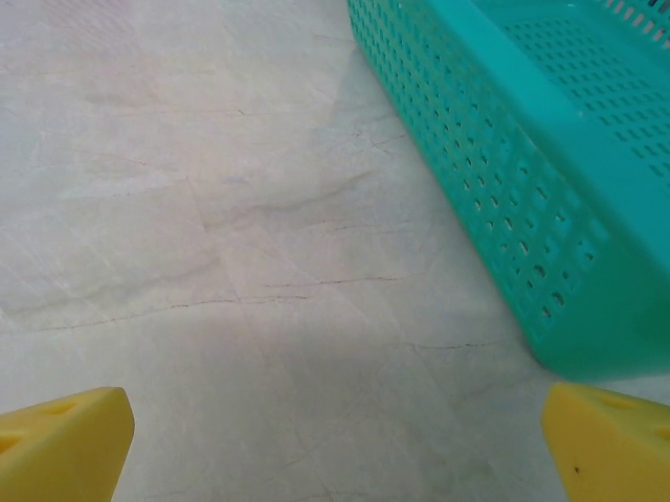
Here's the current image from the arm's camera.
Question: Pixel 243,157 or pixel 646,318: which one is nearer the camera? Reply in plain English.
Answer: Measured from the camera, the closer of pixel 243,157 and pixel 646,318 is pixel 646,318.

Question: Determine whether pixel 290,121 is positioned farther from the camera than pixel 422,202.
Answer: yes

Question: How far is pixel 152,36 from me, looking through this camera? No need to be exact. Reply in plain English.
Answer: Measured from the camera, pixel 152,36 is 0.31 m away.

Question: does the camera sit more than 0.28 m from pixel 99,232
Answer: no

